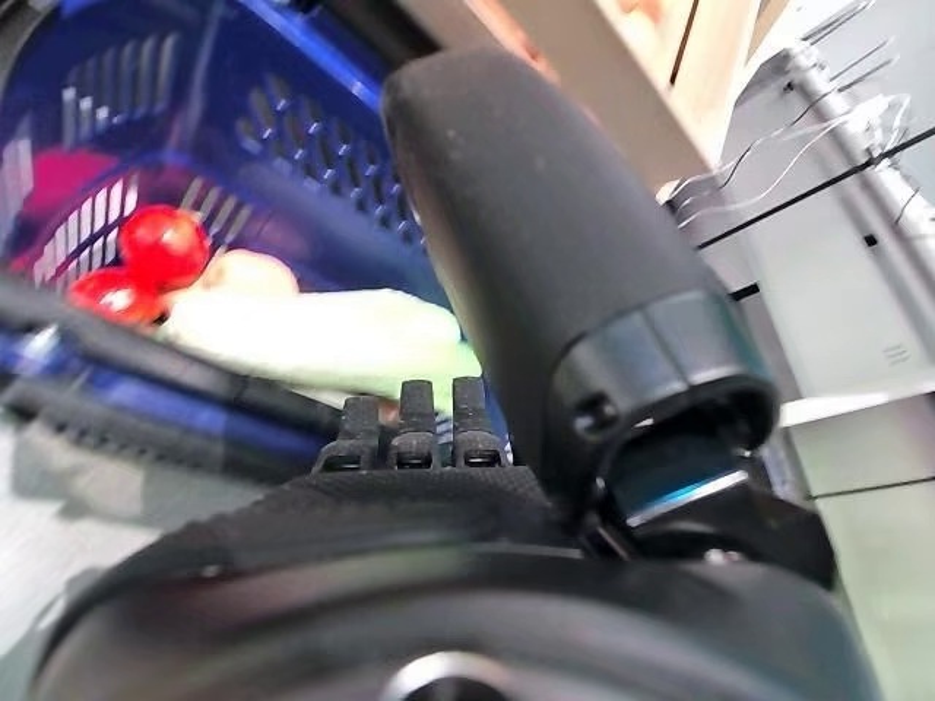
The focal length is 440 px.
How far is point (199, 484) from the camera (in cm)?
47.3
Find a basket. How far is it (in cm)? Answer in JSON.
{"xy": [228, 110], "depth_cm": 35.5}
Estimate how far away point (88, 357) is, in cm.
16.0
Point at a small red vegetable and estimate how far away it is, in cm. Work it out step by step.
Position in the image: (164, 241)
Opposite edges: (154, 206), (175, 288)
Span in the image = sqrt((175 - 154)^2 + (288 - 206)^2) = 85 px
Actual span: about 7.5 cm
Distance from the camera = focal length * actual span / span in the image = 440 * 7.5 / 85 = 38.8 cm
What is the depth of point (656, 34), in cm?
42.7
